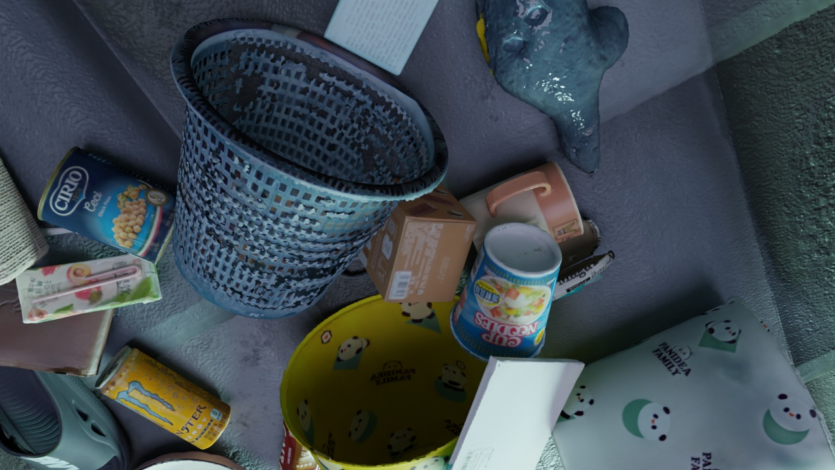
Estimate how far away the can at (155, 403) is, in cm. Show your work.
Opposite edges: (108, 363), (223, 432)
Physical size ≈ 15.5 cm
Apparent size = √((223 - 108)² + (432 - 363)²) = 134 px
Focal length ≈ 600 px
Depth = focal length × physical size / apparent size = 600 × 15.5 / 134 = 69.4 cm
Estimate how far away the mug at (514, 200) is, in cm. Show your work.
Opposite edges: (473, 238), (575, 199)
Physical size ≈ 11.0 cm
Apparent size = √((575 - 473)² + (238 - 199)²) = 109 px
Depth = focal length × physical size / apparent size = 600 × 11.0 / 109 = 60.6 cm
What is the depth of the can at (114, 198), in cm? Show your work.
Opposite edges: (48, 181), (172, 233)
Physical size ≈ 12.8 cm
Apparent size = √((172 - 48)² + (233 - 181)²) = 134 px
Depth = focal length × physical size / apparent size = 600 × 12.8 / 134 = 57.3 cm
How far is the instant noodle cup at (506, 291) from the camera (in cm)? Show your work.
Opposite edges: (516, 222), (487, 360)
Physical size ≈ 13.3 cm
Apparent size = √((516 - 487)² + (360 - 222)²) = 141 px
Depth = focal length × physical size / apparent size = 600 × 13.3 / 141 = 56.6 cm
